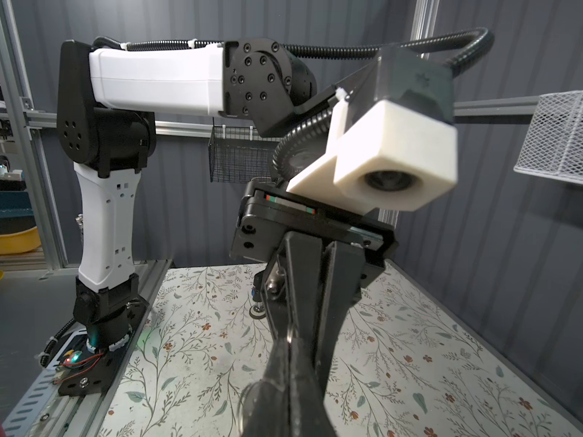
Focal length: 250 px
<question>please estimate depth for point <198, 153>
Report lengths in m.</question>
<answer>0.695m.</answer>
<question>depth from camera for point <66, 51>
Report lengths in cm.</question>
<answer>About 26.6cm.</answer>
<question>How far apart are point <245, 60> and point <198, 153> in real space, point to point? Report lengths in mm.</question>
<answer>My estimate is 546mm.</answer>
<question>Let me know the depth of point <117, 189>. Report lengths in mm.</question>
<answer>Close to 348mm.</answer>
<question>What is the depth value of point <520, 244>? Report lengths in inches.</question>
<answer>It's roughly 19.7in from the lens.</answer>
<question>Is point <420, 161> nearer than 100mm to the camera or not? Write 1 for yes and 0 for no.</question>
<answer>1</answer>
